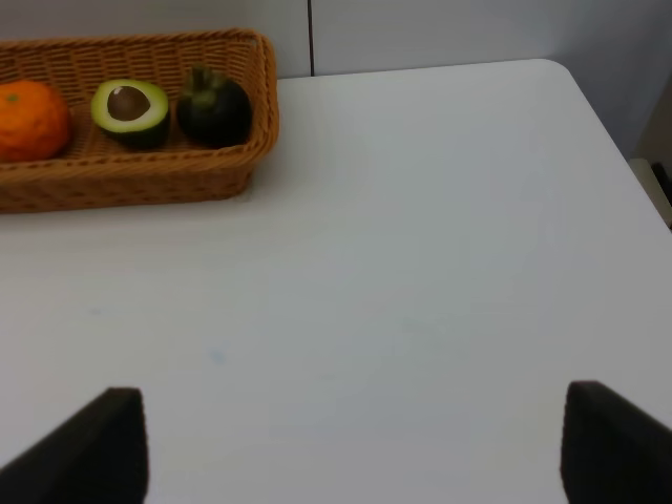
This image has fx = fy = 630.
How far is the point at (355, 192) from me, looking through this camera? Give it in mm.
Along the camera's viewing axis, the point at (355, 192) is 550 mm out.

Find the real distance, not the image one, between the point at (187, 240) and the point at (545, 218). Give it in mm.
The direct distance between the point at (187, 240) and the point at (545, 218) works out to 293 mm.

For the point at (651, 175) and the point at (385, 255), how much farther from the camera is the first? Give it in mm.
In this image, the point at (651, 175) is behind the point at (385, 255) by roughly 286 mm.

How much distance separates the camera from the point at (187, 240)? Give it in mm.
The range from the camera to the point at (187, 240) is 516 mm.

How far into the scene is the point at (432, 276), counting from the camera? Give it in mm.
Relative to the camera, the point at (432, 276) sits at a depth of 483 mm.

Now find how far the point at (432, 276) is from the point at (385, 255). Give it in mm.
From the point at (385, 255) to the point at (432, 276) it is 41 mm.

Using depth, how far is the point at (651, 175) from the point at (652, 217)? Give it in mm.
The estimated distance from the point at (652, 217) to the point at (651, 175) is 303 mm.

